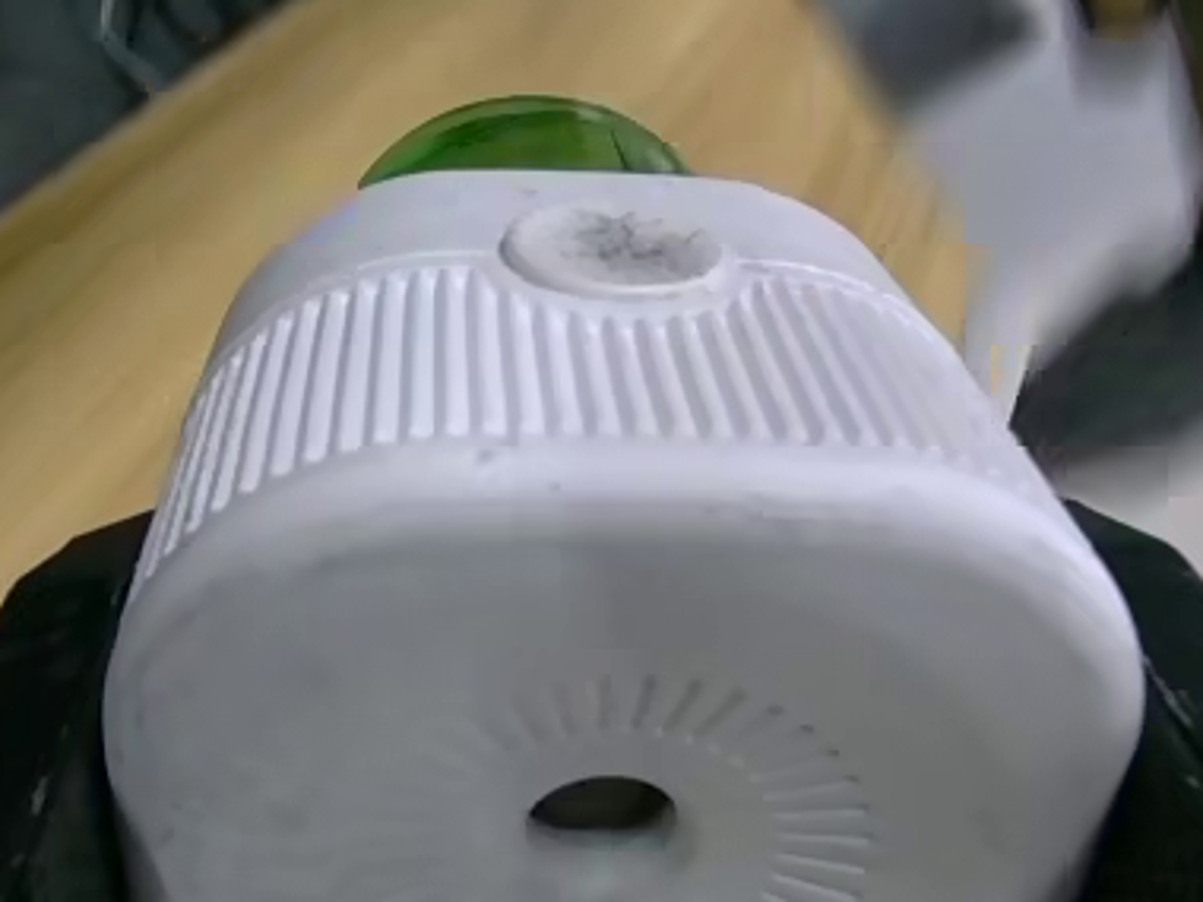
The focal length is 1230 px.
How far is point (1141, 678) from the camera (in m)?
0.064
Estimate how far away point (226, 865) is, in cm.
6.8
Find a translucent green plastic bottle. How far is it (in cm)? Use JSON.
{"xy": [580, 140], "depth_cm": 10.9}
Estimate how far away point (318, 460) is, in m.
0.061
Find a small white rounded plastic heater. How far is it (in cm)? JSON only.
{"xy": [625, 682], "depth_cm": 6.3}
